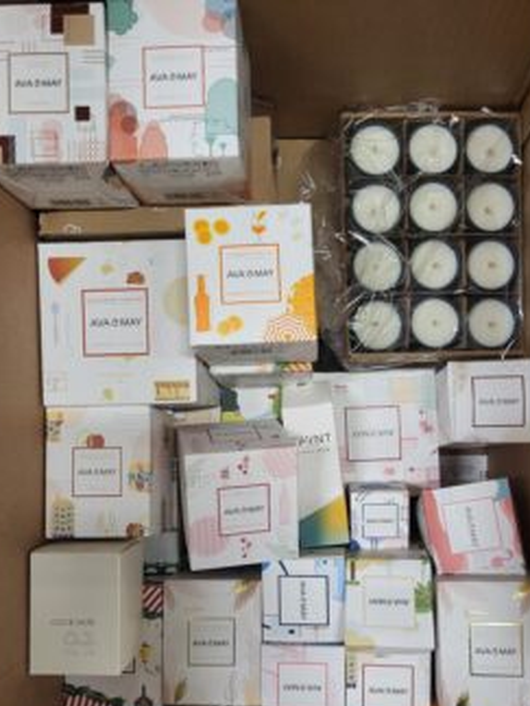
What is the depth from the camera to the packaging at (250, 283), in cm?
47.1
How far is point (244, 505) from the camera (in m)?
0.611
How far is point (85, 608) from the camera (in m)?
0.479
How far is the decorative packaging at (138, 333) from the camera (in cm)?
53.8
